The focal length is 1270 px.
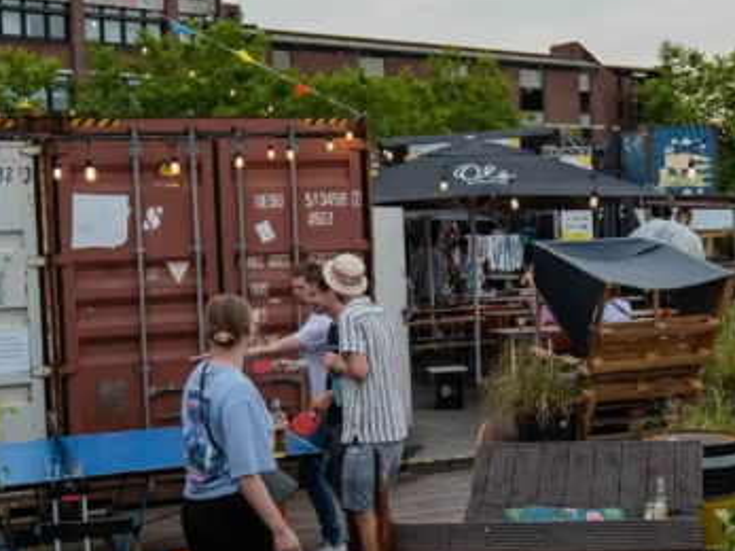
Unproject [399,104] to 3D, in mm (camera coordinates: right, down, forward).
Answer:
(1020, -5390, 40096)

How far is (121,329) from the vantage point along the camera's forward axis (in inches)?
400

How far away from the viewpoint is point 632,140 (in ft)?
109

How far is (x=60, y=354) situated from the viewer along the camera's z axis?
1000 centimetres

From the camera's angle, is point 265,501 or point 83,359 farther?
point 83,359

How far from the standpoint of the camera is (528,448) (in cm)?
697

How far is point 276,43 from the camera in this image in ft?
184

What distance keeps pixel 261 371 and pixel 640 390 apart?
10.4 feet

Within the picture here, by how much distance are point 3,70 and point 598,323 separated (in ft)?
86.0

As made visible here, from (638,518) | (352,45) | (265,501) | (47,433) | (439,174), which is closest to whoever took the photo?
(265,501)

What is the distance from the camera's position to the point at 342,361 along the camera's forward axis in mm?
6791

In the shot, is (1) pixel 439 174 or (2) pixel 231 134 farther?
(1) pixel 439 174

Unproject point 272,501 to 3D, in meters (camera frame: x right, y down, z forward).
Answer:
(-0.37, 0.90, 5.12)

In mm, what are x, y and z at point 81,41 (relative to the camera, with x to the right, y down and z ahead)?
(-11335, -9365, 52004)

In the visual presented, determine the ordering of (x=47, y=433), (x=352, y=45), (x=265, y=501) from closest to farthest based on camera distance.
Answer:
(x=265, y=501)
(x=47, y=433)
(x=352, y=45)

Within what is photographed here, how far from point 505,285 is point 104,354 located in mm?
15666

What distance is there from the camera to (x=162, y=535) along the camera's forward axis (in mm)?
9301

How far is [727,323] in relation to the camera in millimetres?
14178

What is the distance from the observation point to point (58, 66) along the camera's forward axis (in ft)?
111

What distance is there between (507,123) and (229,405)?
1729 inches

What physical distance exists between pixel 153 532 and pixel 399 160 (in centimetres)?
1419

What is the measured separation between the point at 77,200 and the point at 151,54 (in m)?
24.3

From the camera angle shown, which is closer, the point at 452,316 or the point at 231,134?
the point at 231,134
